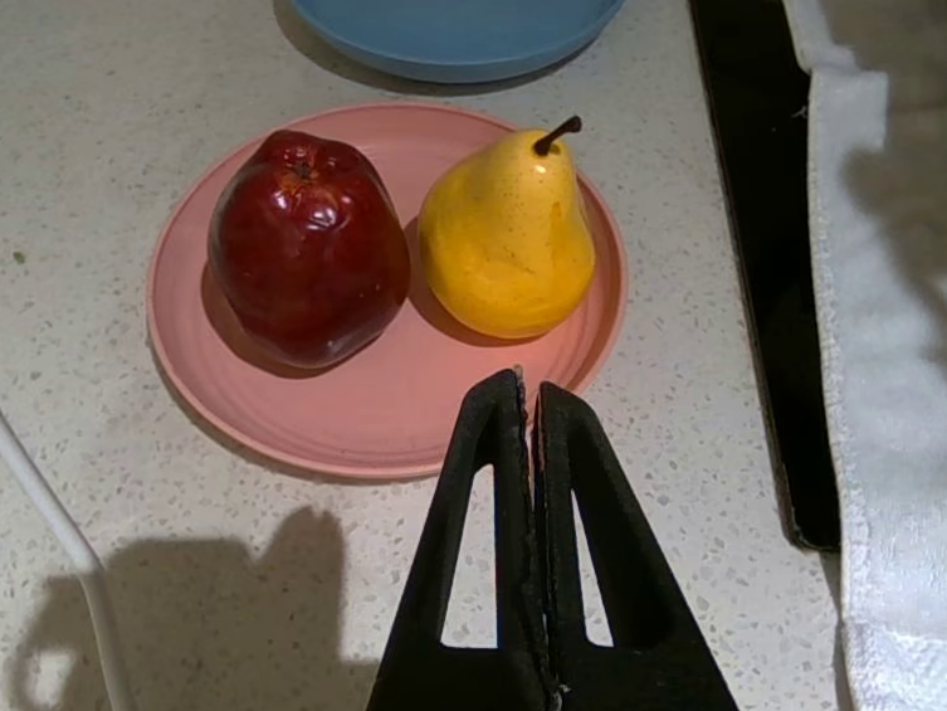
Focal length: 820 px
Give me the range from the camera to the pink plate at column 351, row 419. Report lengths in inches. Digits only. 12.4
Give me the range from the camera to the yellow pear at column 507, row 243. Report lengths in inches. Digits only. 11.3
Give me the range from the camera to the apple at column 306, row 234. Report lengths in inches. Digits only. 10.5
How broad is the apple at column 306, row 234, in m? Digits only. 0.065
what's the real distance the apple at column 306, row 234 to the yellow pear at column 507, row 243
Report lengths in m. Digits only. 0.070
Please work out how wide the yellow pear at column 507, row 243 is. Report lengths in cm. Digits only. 6.1
